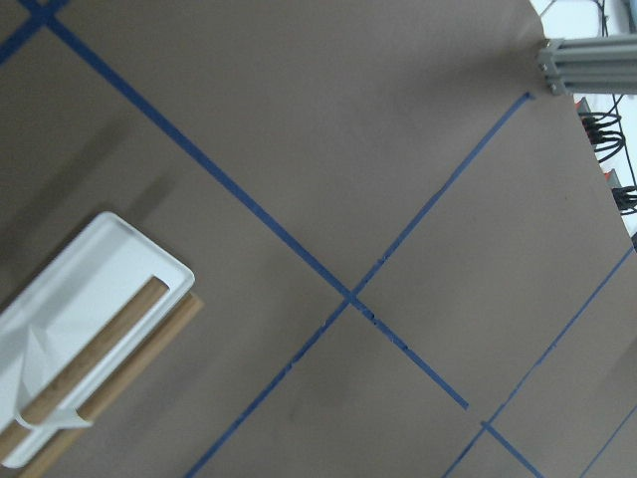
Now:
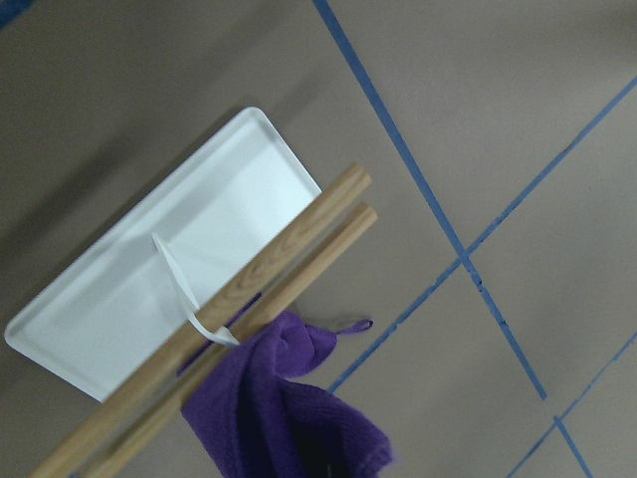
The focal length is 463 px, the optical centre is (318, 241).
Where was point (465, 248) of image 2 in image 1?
[350, 290]
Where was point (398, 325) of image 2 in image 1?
[295, 365]
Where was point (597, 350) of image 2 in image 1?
[516, 357]
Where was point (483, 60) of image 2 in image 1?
[332, 130]
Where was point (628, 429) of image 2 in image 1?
[569, 423]
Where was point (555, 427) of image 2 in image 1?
[484, 431]
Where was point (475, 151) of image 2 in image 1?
[342, 207]
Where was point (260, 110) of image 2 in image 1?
[114, 213]
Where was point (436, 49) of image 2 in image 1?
[281, 129]
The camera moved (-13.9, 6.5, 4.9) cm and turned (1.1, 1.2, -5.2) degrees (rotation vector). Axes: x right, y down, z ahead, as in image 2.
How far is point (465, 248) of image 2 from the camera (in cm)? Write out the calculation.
Same point in image 1: (350, 290)
Lens distortion: small
Without the rotation = (350, 290) rotated by (-1.1, -1.2, 5.2) degrees = (335, 301)
Disparity in x = 335 - 465 = -130 px
Pixels from centre = 335 - 318 = 17 px
Depth = (focal length · move right - pixels from centre · move ahead) / disparity = (463 · (-13.9) - 17 · 4.9) / (-130) = (-6435.7 - 83.3) / (-130) = -6519 / (-130) = 50.1 cm
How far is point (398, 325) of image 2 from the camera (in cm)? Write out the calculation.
Same point in image 1: (295, 365)
Lens distortion: small
Without the rotation = (295, 365) rotated by (-1.1, -1.2, 5.2) degrees = (274, 372)
Disparity in x = 274 - 398 = -124 px
Pixels from centre = 274 - 318 = -44 px
Depth = (focal length · move right - pixels from centre · move ahead) / disparity = (463 · (-13.9) - (-44) · 4.9) / (-124) = (-6435.7 - (-215.6)) / (-124) = -6220.1 / (-124) = 50.2 cm
